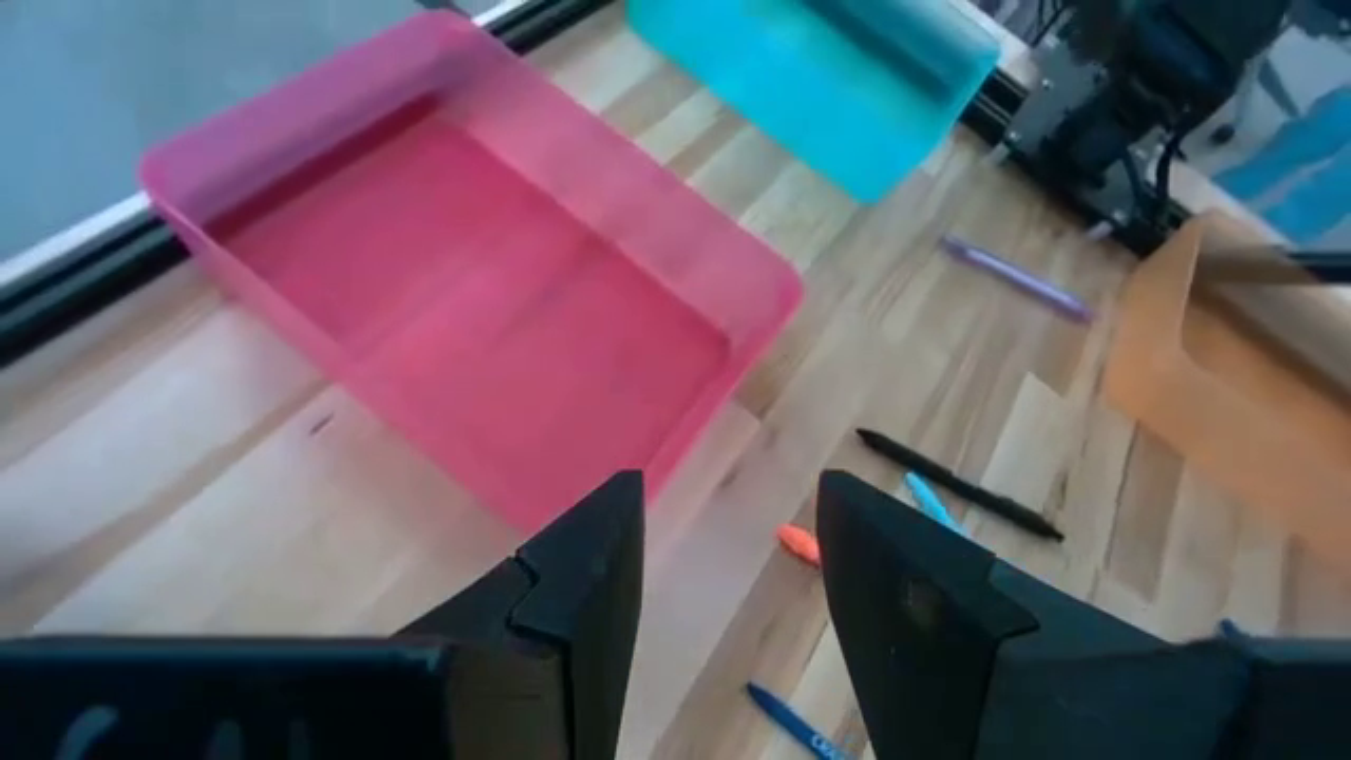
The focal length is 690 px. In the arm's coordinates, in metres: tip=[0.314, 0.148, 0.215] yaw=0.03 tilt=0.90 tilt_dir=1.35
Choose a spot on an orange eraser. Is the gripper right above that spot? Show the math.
Orange eraser: pixel (798, 541)
Going straight down, the gripper lands at: (551, 675)
Error right in the image ≈ 0.124 m
Error up in the image ≈ 0.069 m
Image right, in the arm's axes = (cos(yaw), sin(yaw)) = (cos(0.03), sin(0.03)) = (1.000, 0.030)
Image up, in the arm's axes = (-sin(yaw), cos(yaw)) = (-0.030, 1.000)
Move = error right × image right + error up × image up = 0.124 × (1.000, 0.030) + 0.069 × (-0.030, 1.000) = (0.122, 0.073) m
New position = tip + move = (0.314, 0.148) + (0.122, 0.073) = (0.436, 0.221) m
Length of the move = √(0.122² + 0.073²) = 0.142 m
Lined up (within 0.02 m)? 0.142 ≥ 0.02, so no
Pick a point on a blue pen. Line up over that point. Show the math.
Blue pen: pixel (782, 714)
Going straight down, the gripper lands at: (551, 675)
Error right in the image ≈ 0.111 m
Error up in the image ≈ -0.014 m
Image right, in the arm's axes = (cos(yaw), sin(yaw)) = (cos(0.03), sin(0.03)) = (1.000, 0.030)
Image up, in the arm's axes = (-sin(yaw), cos(yaw)) = (-0.030, 1.000)
Move = error right × image right + error up × image up = 0.111 × (1.000, 0.030) + (-0.014) × (-0.030, 1.000) = (0.111, -0.011) m
New position = tip + move = (0.314, 0.148) + (0.111, -0.011) = (0.425, 0.137) m
Length of the move = √(0.111² + (-0.011)²) = 0.112 m
Lined up before the move (within 0.02 m)? 0.112 ≥ 0.02, so no
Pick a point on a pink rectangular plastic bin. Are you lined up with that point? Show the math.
Pink rectangular plastic bin: pixel (503, 275)
Going straight down, the gripper lands at: (551, 675)
Error right in the image ≈ -0.046 m
Error up in the image ≈ 0.205 m
Image right, in the arm's axes = (cos(yaw), sin(yaw)) = (cos(0.03), sin(0.03)) = (1.000, 0.030)
Image up, in the arm's axes = (-sin(yaw), cos(yaw)) = (-0.030, 1.000)
Move = error right × image right + error up × image up = -0.046 × (1.000, 0.030) + 0.205 × (-0.030, 1.000) = (-0.052, 0.204) m
New position = tip + move = (0.314, 0.148) + (-0.052, 0.204) = (0.262, 0.352) m
Length of the move = √((-0.052)² + 0.204²) = 0.211 m
Lined up (within 0.02 m)? 0.211 ≥ 0.02, so no
